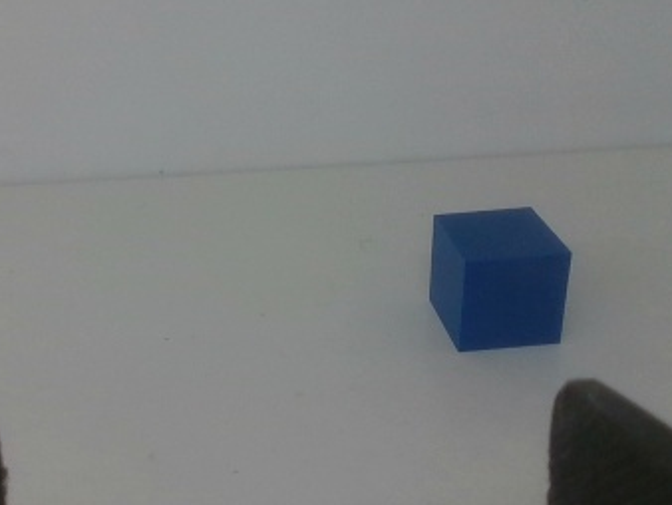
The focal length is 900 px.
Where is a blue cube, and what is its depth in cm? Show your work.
Pixel: (500, 255)
Opposite edges: (431, 284), (568, 273)
Apparent span = √((568 - 431)² + (284 - 273)²) = 137 px
True span ≈ 6.7 cm
Depth = focal length × true span / apparent span = 900 × 6.7 / 137 = 44.0 cm
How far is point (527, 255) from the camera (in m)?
0.42
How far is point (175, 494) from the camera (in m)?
0.36
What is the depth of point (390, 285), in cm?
49.7
